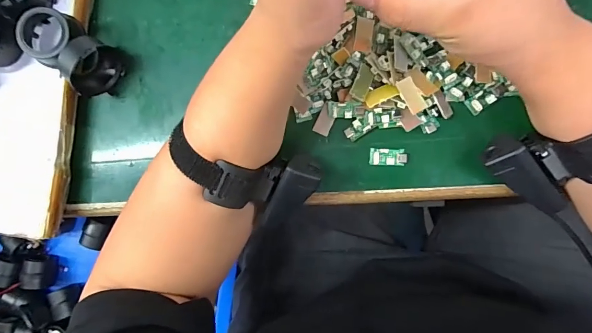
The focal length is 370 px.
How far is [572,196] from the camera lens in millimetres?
287

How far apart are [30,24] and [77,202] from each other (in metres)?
0.176

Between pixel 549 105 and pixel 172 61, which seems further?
pixel 172 61

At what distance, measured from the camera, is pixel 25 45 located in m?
0.342

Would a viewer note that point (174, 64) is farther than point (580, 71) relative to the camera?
Yes

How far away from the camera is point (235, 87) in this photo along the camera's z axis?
0.245 meters

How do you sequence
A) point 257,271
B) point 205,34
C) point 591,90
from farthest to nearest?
point 257,271
point 205,34
point 591,90

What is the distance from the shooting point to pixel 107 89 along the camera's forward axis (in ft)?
1.220

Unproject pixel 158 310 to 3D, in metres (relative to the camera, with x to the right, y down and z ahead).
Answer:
(-0.103, 0.108, 0.279)

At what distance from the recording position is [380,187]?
1.102ft

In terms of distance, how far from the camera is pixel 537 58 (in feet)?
0.740

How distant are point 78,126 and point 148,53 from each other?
0.104m

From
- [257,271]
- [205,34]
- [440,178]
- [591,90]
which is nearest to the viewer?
[591,90]

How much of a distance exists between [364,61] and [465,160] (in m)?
0.120

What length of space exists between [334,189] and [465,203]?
0.243 metres

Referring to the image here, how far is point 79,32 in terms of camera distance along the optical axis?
1.151 feet

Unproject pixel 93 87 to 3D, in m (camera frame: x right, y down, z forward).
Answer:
(-0.197, -0.077, 0.362)

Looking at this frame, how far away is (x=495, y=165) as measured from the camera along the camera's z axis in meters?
0.281

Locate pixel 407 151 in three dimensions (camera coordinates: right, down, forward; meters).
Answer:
(0.099, -0.013, 0.330)

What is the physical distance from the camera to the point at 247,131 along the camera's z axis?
249 mm

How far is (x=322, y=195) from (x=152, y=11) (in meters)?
0.250

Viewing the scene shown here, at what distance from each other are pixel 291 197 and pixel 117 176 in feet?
0.637

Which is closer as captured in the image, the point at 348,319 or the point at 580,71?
the point at 580,71
